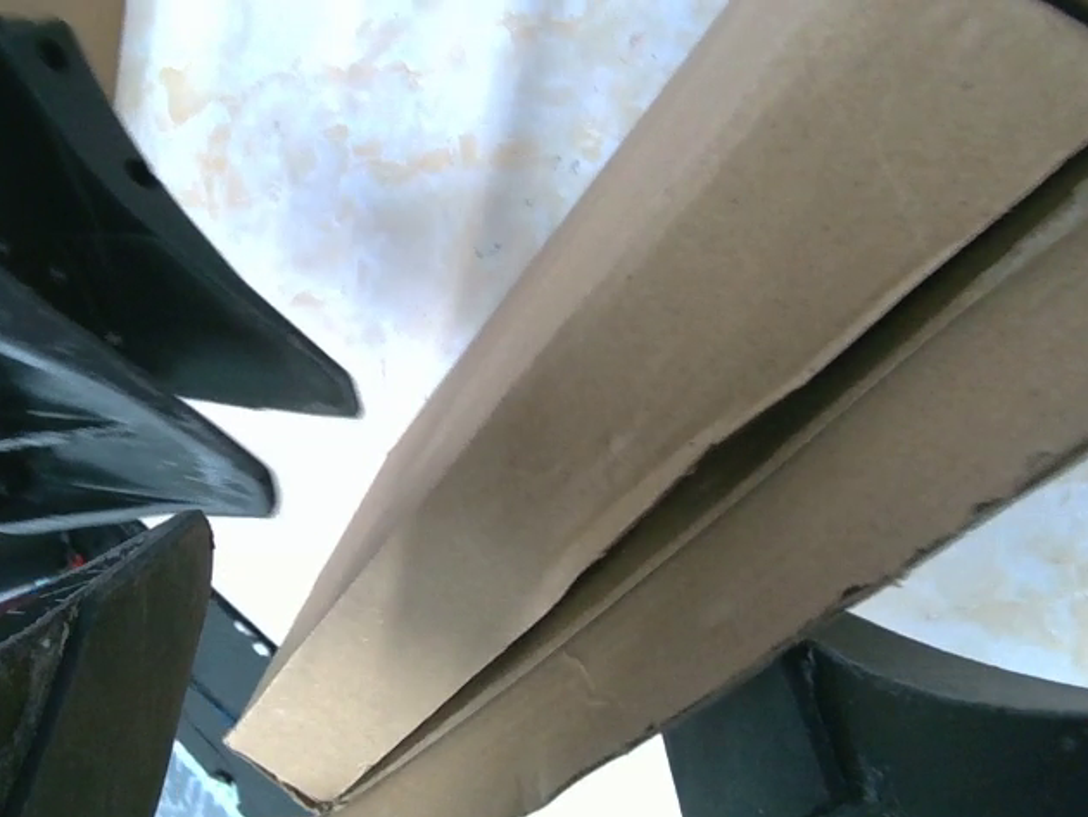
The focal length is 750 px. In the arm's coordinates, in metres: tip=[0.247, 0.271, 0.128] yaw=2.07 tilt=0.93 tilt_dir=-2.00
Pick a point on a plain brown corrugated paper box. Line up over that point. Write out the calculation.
Plain brown corrugated paper box: at (1011, 367)
Where the gripper would land: (649, 437)
Offset right in the picture ≈ 0.090 m
Offset up in the picture ≈ 0.041 m
Picture right, in the arm's axes = (cos(yaw), sin(yaw)) = (cos(2.07), sin(2.07)) = (-0.479, 0.878)
Picture up, in the arm's axes = (-sin(yaw), cos(yaw)) = (-0.878, -0.479)
Move = offset right × picture right + offset up × picture up = 0.090 × (-0.479, 0.878) + 0.041 × (-0.878, -0.479) = (-0.079, 0.059) m
Goal = tip + move = (0.247, 0.271) + (-0.079, 0.059) = (0.168, 0.330) m
Distance to move = √((-0.079)² + 0.059²) = 0.099 m
Lined up already (within 0.02 m)? 0.099 ≥ 0.02, so no
